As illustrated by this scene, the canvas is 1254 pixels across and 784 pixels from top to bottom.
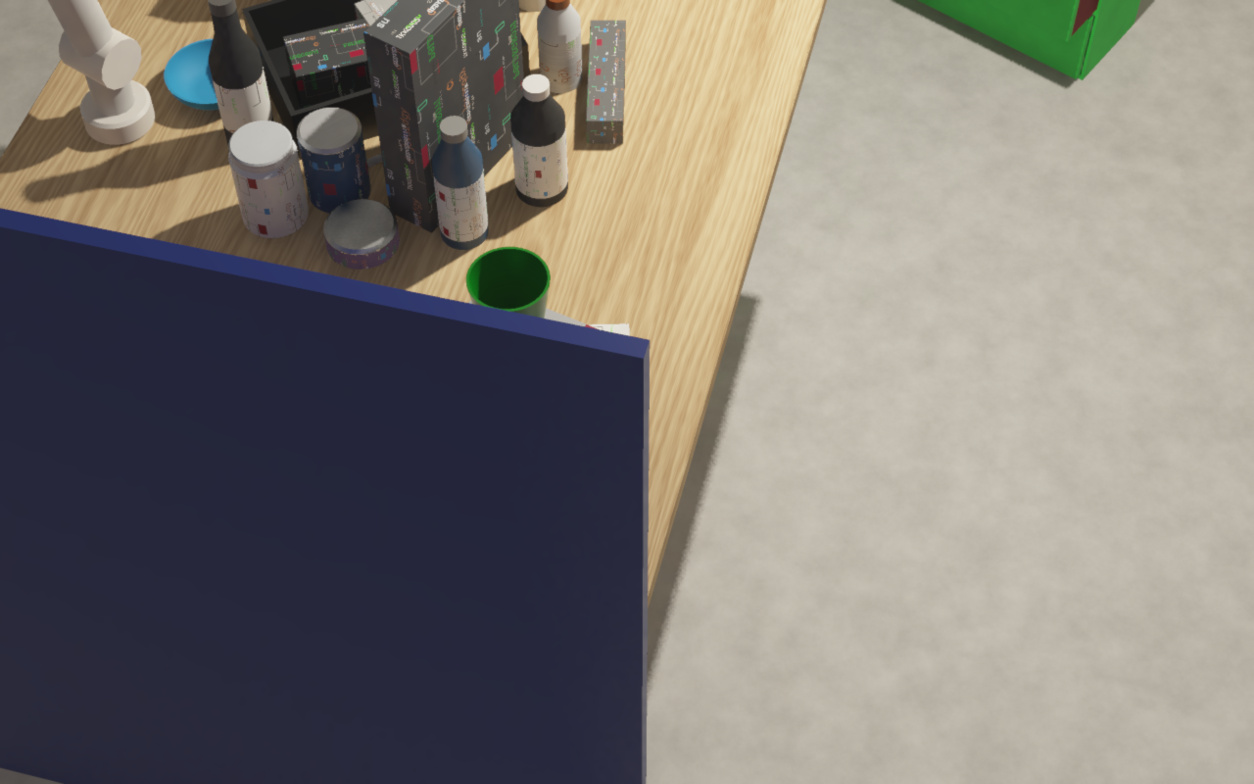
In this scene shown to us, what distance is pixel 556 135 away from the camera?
227.6 centimetres

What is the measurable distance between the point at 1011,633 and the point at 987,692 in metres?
0.104

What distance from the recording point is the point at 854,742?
2.754 metres

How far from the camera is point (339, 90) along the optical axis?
2.427 meters

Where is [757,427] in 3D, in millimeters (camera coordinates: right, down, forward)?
(201, 55, 3074)

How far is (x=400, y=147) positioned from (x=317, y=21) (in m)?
0.356

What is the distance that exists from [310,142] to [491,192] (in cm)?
22.9

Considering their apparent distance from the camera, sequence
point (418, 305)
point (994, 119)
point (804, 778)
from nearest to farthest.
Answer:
1. point (418, 305)
2. point (804, 778)
3. point (994, 119)

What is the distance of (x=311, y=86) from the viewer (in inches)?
94.76

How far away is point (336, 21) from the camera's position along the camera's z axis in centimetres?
252.5

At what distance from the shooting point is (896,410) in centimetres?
309.3

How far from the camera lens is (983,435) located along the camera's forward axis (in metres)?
3.064

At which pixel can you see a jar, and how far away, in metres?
(267, 179), 2.247 metres

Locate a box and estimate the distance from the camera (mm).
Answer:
(605,81), 2428 mm

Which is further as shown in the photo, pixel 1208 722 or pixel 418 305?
pixel 1208 722

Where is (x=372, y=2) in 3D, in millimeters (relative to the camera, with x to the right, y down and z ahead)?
(-314, -480, 2463)

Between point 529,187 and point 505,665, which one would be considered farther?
point 529,187

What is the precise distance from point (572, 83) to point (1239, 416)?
1.258 m

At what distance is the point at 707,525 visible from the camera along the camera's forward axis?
2.967 m
